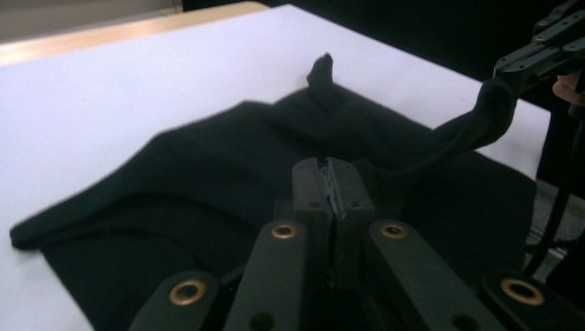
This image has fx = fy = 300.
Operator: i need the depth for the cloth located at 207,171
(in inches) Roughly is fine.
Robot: 9 in from the camera.
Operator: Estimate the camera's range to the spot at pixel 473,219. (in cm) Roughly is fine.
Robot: The camera is 25 cm from the spot at pixel 473,219.
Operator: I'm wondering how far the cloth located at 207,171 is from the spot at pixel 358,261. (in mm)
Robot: I'd say 182 mm.
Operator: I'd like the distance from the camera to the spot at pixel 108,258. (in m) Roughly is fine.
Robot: Roughly 0.19 m.
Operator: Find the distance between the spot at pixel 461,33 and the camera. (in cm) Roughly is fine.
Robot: It's roughly 103 cm from the lens.
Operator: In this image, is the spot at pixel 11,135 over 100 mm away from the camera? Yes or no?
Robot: Yes
